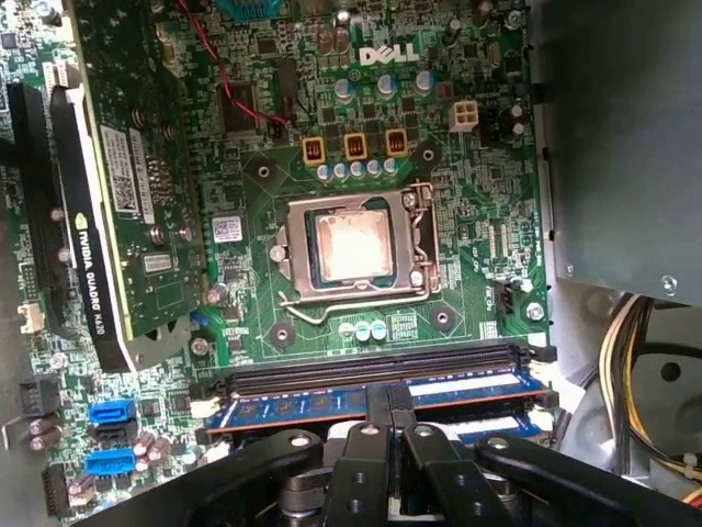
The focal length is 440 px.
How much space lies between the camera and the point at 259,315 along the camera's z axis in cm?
20.2

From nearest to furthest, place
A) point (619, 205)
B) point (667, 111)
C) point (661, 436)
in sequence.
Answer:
point (667, 111), point (619, 205), point (661, 436)

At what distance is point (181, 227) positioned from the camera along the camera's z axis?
17.3cm

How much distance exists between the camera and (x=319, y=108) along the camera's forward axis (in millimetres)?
195

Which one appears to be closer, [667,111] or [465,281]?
[667,111]

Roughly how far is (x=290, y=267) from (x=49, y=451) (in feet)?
0.477

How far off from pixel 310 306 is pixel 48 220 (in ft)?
0.397

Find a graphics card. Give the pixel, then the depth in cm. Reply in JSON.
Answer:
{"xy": [109, 165], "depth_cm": 12.8}

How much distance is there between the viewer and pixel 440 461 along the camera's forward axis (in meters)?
0.096

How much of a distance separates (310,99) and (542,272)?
13.3 centimetres

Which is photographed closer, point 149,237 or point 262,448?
point 262,448

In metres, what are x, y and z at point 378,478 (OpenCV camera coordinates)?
(0.006, 0.042, 0.087)

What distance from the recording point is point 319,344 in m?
0.203

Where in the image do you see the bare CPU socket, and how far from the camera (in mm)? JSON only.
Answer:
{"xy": [352, 246], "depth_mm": 195}

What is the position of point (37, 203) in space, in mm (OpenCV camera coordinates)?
(-138, -28, 188)

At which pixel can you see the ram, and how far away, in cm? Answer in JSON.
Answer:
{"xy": [347, 403], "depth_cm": 17.8}

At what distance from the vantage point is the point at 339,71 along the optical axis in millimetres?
194

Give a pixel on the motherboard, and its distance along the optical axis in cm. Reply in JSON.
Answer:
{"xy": [363, 165], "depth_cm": 19.6}

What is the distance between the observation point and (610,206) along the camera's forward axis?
16.1 centimetres

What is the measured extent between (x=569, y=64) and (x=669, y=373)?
0.519ft

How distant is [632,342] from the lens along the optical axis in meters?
0.199
